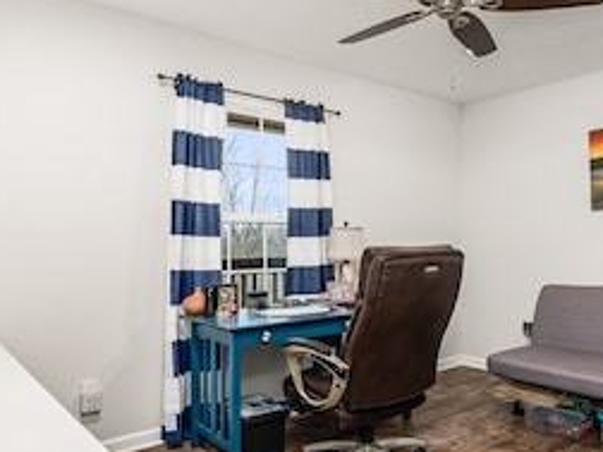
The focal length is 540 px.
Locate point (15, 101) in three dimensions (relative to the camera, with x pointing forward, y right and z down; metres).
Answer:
(3.05, -1.35, -0.62)

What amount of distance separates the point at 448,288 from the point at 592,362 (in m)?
1.35

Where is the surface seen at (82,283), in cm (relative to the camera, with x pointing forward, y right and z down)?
(319, -110, 31)

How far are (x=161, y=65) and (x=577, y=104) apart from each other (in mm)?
2946

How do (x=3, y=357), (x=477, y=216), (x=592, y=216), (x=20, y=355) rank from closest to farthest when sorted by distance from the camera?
1. (x=3, y=357)
2. (x=20, y=355)
3. (x=592, y=216)
4. (x=477, y=216)

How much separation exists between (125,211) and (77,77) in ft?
2.44

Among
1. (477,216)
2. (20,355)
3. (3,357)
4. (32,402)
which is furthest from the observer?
(477,216)

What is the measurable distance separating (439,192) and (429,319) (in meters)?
2.40

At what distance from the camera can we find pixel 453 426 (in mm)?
3224

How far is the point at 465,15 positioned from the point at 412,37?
1.06 metres

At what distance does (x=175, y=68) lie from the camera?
344 cm

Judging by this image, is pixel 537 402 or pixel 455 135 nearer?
pixel 537 402

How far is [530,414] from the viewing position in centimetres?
311

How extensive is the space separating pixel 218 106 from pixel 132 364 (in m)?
1.59

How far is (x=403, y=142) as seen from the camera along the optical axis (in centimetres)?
441

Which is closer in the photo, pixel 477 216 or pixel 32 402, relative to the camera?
pixel 32 402

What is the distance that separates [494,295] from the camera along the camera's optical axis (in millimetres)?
4466

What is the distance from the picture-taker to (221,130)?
3477 mm

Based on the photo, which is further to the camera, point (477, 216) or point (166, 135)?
point (477, 216)

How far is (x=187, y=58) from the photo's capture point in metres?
3.48

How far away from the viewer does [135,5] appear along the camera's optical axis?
126 inches

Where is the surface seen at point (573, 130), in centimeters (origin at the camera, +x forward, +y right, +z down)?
(386, 214, -75)

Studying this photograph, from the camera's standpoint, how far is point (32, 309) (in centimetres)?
306
